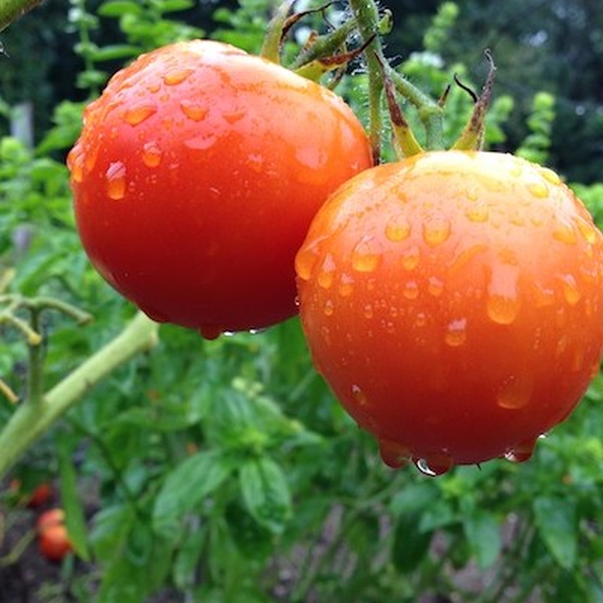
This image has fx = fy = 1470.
Question: Actual length of the water droplet at 503,295, please. (in centimetres)
Answer: The real-world length of the water droplet at 503,295 comes to approximately 1.3 centimeters.

Question: how wide would u say the water droplet at 503,295 is
(in centimetres)
Answer: Width-wise, the water droplet at 503,295 comes in at 0.7 centimeters.

Question: What's the straight distance from the serrated leaf at 190,486 over to the green leaf at 72,501 (centimetres)?
Answer: The green leaf at 72,501 lies at a distance from the serrated leaf at 190,486 of about 5.1 centimeters.

